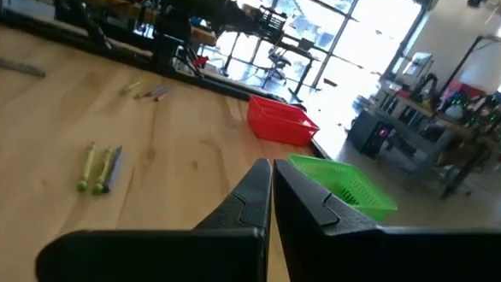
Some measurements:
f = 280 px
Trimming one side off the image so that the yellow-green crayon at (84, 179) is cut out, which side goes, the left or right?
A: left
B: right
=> A: left
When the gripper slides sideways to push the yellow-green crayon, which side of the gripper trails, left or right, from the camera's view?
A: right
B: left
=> A: right
